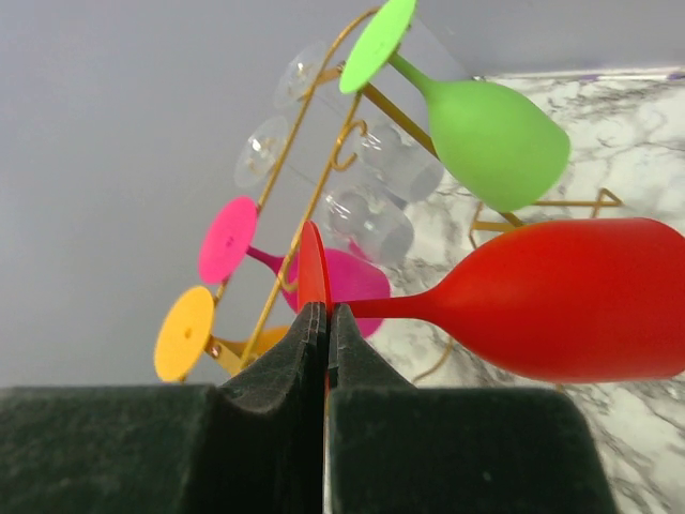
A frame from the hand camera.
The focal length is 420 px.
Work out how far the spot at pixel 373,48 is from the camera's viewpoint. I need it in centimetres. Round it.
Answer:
28
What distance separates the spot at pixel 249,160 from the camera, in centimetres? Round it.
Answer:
35
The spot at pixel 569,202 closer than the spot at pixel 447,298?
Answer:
no
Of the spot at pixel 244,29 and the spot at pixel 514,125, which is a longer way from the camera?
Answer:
spot at pixel 244,29
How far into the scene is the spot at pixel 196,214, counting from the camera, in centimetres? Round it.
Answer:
63
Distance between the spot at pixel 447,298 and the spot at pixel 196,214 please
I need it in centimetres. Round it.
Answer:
55
